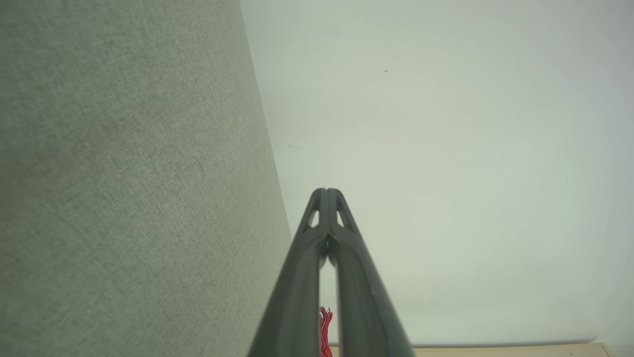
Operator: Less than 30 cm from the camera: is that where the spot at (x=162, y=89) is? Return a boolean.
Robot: True
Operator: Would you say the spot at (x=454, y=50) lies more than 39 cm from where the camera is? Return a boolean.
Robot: True
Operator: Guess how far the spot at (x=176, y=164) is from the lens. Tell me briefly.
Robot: The z-distance from the camera to the spot at (x=176, y=164) is 18.7 cm.
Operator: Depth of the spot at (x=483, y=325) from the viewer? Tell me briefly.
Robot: The spot at (x=483, y=325) appears at a camera distance of 87.2 cm.
